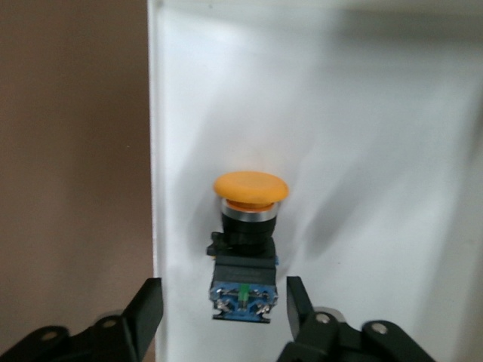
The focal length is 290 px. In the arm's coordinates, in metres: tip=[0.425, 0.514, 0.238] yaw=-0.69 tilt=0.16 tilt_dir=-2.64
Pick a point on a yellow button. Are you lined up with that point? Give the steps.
Yellow button: at (247, 227)
Spot straight below the gripper: (225, 278)
Gap right in the picture ≈ 0.012 m
Gap up in the picture ≈ 0.026 m
Picture right, in the arm's axes = (cos(yaw), sin(yaw)) = (cos(-0.69), sin(-0.69)) = (0.771, -0.637)
Picture up, in the arm's axes = (-sin(yaw), cos(yaw)) = (0.637, 0.771)
Move = gap right × picture right + gap up × picture up = 0.012 × (0.771, -0.637) + 0.026 × (0.637, 0.771) = (0.026, 0.012) m
Target = tip + move = (0.425, 0.514) + (0.026, 0.012) = (0.451, 0.526) m
Distance to move = √(0.026² + 0.012²) = 0.029 m
Lined up (within 0.02 m)? 0.029 ≥ 0.02, so no
